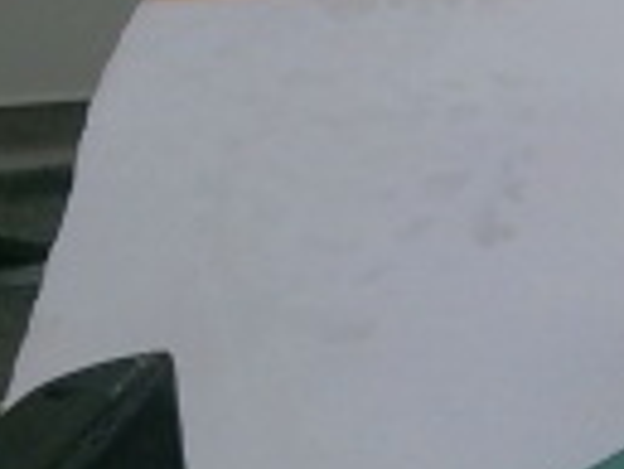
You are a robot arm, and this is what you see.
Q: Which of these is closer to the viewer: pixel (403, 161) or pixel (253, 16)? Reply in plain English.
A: For pixel (403, 161) versus pixel (253, 16), closer to the camera is pixel (403, 161).
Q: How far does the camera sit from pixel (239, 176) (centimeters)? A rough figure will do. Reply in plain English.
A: Pixel (239, 176) sits 33 centimeters from the camera.
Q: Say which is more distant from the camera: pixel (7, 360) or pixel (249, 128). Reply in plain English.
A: As for pixel (7, 360) and pixel (249, 128), the farther away is pixel (7, 360).
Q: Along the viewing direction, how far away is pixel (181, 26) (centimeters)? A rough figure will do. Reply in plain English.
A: The z-distance from the camera to pixel (181, 26) is 42 centimeters.
